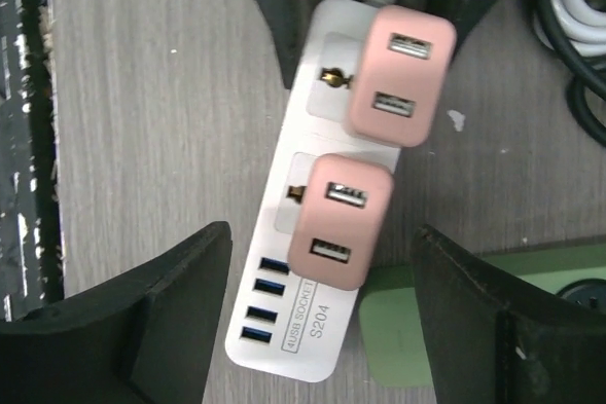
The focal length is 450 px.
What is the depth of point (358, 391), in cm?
22.3
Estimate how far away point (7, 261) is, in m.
0.22
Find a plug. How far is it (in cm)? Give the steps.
Location: (343, 198)
Opposite edges: (313, 280), (350, 159)
Size in the image = √((350 - 313)² + (280 - 159)²) = 127 px
Actual size ≈ 4.0 cm
Distance = focal length · actual size / size in the image = 450 · 4.0 / 127 = 14.2 cm
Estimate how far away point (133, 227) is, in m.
0.21
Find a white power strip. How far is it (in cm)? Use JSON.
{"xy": [288, 327], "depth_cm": 18.7}
